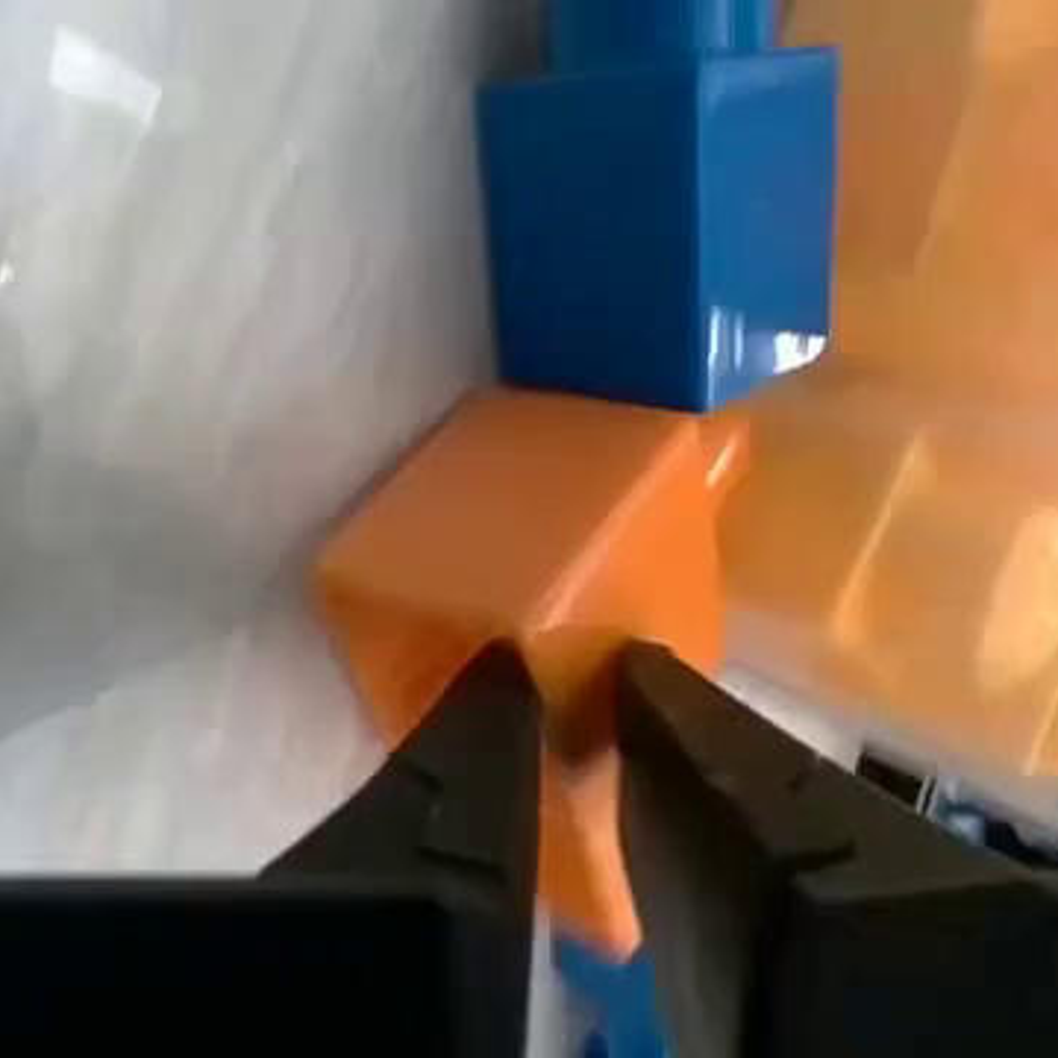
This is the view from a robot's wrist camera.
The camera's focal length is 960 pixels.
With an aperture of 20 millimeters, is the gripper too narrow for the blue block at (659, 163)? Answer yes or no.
yes
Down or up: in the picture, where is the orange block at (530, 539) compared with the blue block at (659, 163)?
down
